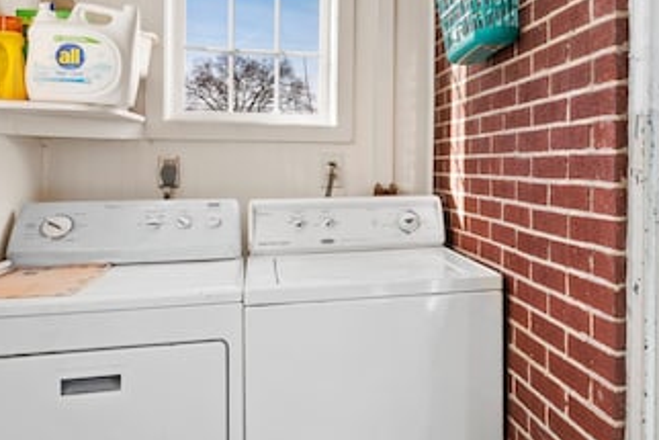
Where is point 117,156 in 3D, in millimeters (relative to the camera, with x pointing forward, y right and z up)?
(2258, -782, 256)

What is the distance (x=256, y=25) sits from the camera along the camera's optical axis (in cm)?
235

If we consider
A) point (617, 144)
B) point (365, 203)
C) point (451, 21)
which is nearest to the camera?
point (617, 144)

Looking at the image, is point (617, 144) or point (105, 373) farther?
point (105, 373)

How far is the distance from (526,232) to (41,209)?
1533 millimetres

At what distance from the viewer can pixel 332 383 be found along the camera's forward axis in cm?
157

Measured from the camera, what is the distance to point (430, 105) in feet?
7.73

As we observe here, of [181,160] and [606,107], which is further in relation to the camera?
[181,160]

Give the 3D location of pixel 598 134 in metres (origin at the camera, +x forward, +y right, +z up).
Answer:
(1.10, 0.57, 0.18)

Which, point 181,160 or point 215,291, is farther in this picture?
point 181,160

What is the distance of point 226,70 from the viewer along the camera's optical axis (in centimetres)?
235

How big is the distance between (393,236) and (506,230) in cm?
55

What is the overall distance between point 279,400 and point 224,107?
50.3 inches

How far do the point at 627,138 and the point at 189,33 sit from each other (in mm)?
1824

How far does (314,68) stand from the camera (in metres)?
2.38

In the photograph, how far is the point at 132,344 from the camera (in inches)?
58.8

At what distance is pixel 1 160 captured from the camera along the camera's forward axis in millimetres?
1846

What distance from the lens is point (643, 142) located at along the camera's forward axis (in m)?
1.00

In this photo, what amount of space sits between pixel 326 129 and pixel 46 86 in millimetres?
1001

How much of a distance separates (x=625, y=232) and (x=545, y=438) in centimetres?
63

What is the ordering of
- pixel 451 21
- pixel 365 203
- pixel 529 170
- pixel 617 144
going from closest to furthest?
pixel 617 144 → pixel 529 170 → pixel 451 21 → pixel 365 203

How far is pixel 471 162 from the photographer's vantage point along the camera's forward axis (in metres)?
1.90

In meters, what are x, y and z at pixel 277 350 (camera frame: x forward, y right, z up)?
(1.54, -0.12, -0.33)
